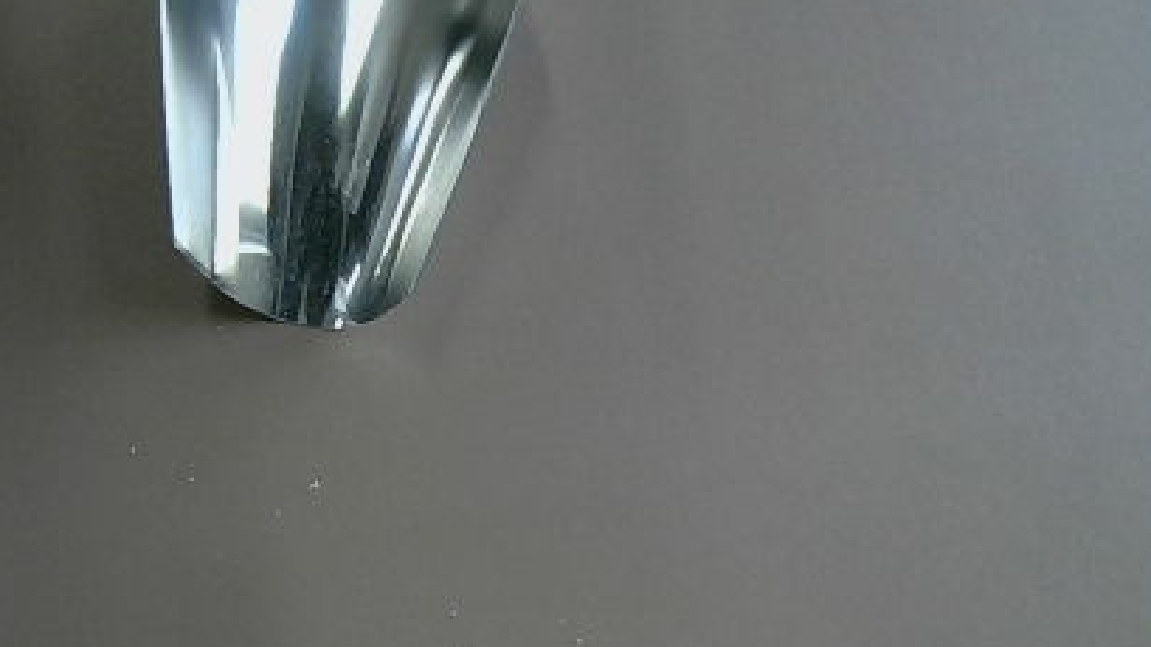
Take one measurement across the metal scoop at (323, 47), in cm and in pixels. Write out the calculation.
Actual size ≈ 9.2 cm
Endpoints: (161, 47), (505, 47)
Size in the image = 505 - 161 = 344 px
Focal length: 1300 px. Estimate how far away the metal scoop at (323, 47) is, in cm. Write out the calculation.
Distance from the camera = focal length × actual size / size in the image = 1300 × 9.2 / 344 = 34.8 cm
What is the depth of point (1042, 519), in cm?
38.0
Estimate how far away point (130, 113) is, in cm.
38.0
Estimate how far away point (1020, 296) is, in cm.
38.3
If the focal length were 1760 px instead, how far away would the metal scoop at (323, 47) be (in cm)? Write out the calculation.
Distance from the camera = focal length × actual size / size in the image = 1760 × 9.2 / 344 = 47.1 cm
